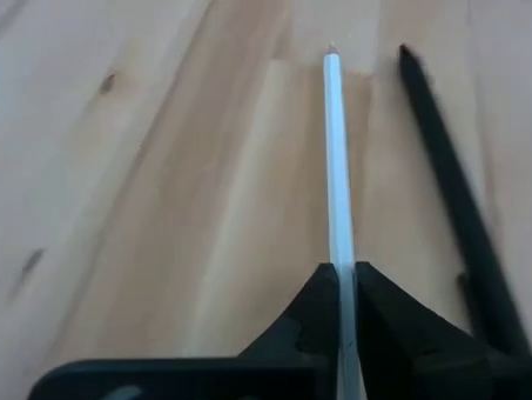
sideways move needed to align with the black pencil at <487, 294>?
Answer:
3.4 centimeters to the right or so.
